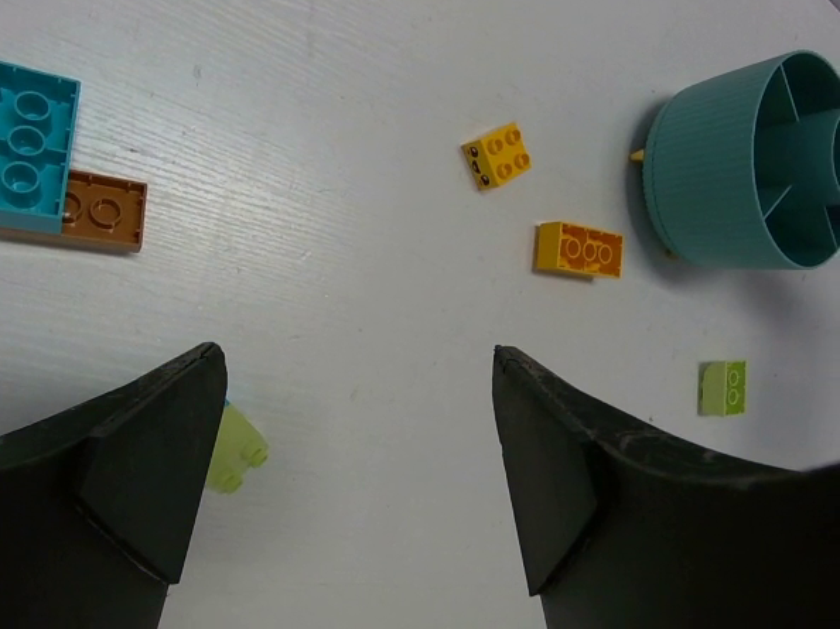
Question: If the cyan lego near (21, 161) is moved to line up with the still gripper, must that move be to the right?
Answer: Yes

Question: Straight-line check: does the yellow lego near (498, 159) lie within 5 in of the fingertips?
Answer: No

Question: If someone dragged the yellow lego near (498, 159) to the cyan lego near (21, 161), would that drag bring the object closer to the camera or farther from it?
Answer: closer

